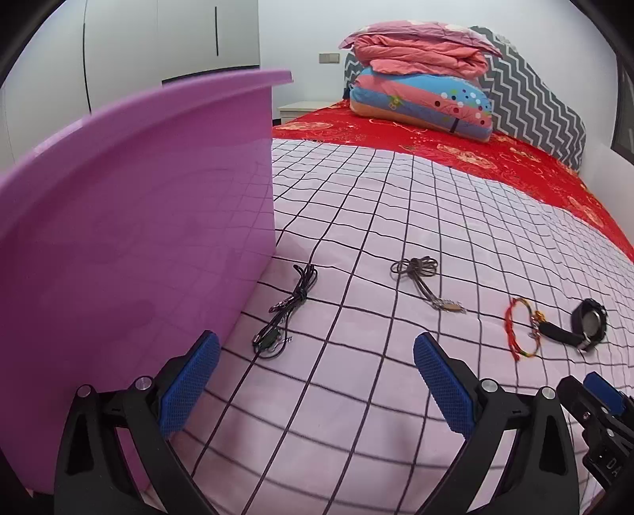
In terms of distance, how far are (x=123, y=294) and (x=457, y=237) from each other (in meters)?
0.351

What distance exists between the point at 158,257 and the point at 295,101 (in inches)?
86.81

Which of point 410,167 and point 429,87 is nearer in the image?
point 410,167

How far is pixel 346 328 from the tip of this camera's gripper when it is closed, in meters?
0.075

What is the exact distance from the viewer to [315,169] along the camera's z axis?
441 mm

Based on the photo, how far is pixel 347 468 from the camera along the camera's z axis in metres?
0.118

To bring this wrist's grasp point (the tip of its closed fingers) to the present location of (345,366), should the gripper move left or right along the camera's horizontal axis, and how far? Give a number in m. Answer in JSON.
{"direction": "right", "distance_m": 0.022}

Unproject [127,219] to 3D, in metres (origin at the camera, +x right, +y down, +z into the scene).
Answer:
(-0.072, -0.017, 0.071)

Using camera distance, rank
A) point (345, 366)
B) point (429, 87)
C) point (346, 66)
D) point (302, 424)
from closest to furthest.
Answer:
point (302, 424), point (345, 366), point (429, 87), point (346, 66)

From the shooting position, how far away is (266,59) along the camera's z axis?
60.69 inches

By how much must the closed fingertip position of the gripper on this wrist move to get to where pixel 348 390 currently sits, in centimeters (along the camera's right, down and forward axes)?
(2.3, 5.7, 3.0)

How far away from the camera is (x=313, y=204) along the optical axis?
13.29 inches

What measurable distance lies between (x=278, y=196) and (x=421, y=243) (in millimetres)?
217

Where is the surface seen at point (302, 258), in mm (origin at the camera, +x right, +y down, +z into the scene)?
(-16, -7, 258)

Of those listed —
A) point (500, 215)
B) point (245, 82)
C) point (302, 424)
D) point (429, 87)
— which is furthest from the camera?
point (429, 87)

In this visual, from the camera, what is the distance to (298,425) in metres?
0.141

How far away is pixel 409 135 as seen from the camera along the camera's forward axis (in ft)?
2.435

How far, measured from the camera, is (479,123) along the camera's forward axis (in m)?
0.692

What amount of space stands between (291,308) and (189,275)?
0.107 metres

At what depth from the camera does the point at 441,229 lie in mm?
304

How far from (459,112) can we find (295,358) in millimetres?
1027

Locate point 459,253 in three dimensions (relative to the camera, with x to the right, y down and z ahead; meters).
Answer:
(0.178, -0.014, 0.269)

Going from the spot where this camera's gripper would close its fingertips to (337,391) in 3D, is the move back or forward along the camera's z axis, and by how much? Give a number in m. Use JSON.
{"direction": "forward", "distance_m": 0.029}

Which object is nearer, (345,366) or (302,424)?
(302,424)

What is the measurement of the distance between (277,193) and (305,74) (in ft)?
6.217

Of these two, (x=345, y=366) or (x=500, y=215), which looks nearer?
(x=345, y=366)

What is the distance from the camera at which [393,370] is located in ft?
0.562
